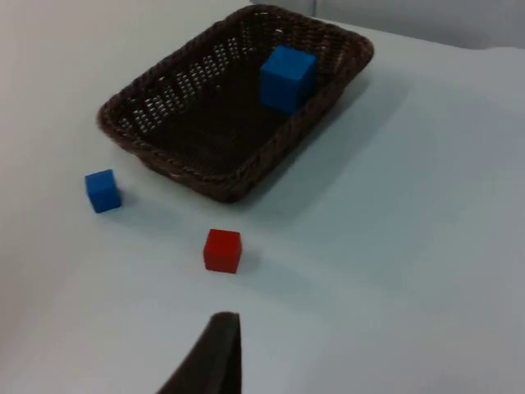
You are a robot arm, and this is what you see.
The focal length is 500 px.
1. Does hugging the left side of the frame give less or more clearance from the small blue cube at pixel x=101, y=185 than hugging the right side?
less
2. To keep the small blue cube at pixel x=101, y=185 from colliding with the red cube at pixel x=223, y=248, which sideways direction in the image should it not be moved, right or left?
right
